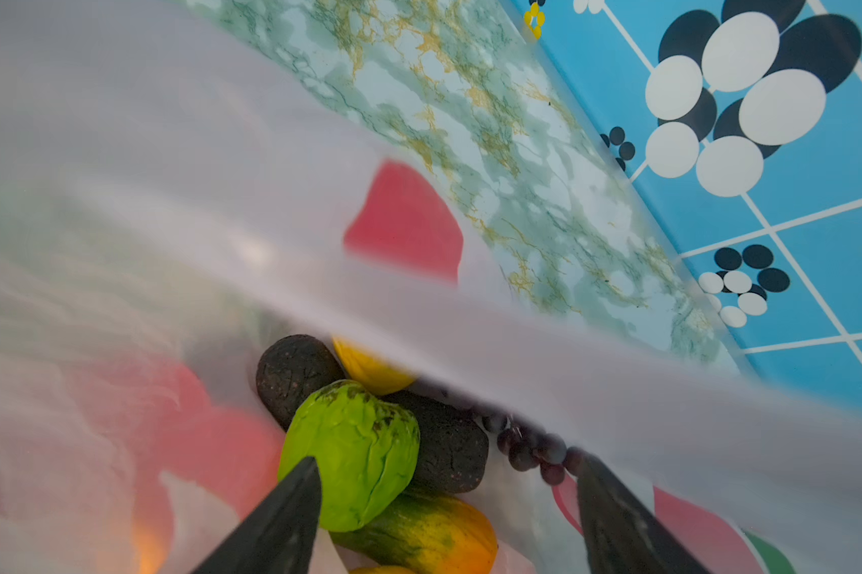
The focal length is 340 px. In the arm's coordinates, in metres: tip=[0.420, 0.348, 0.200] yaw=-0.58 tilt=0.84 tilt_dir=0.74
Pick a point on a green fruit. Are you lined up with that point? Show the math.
Green fruit: pixel (351, 454)
Where the gripper would land, going straight down: (393, 444)
Gap right in the image ~ -0.022 m
Gap up in the image ~ -0.003 m
Image right, in the arm's axes = (cos(yaw), sin(yaw)) = (cos(-0.58), sin(-0.58)) = (0.836, -0.548)
Image up, in the arm's axes = (-sin(yaw), cos(yaw)) = (0.548, 0.836)
Move = gap right * image right + gap up * image up = -0.022 * (0.836, -0.548) + (-0.003) * (0.548, 0.836) = (-0.020, 0.010) m
New position = tip + move = (0.420, 0.348) + (-0.020, 0.010) = (0.400, 0.358) m
Length of the move = sqrt((-0.020)**2 + 0.010**2) = 0.022 m
Lined up (within 0.02 m)? 0.022 >= 0.02, so no
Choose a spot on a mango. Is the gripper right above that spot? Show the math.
Mango: pixel (425, 537)
Where the gripper would land, going straight down: (393, 444)
Gap right in the image ~ 0.026 m
Gap up in the image ~ -0.050 m
Image right, in the arm's axes = (cos(yaw), sin(yaw)) = (cos(-0.58), sin(-0.58)) = (0.836, -0.548)
Image up, in the arm's axes = (-sin(yaw), cos(yaw)) = (0.548, 0.836)
Move = gap right * image right + gap up * image up = 0.026 * (0.836, -0.548) + (-0.050) * (0.548, 0.836) = (-0.006, -0.056) m
New position = tip + move = (0.420, 0.348) + (-0.006, -0.056) = (0.414, 0.292) m
Length of the move = sqrt((-0.006)**2 + (-0.056)**2) = 0.056 m
Lined up (within 0.02 m)? 0.056 >= 0.02, so no
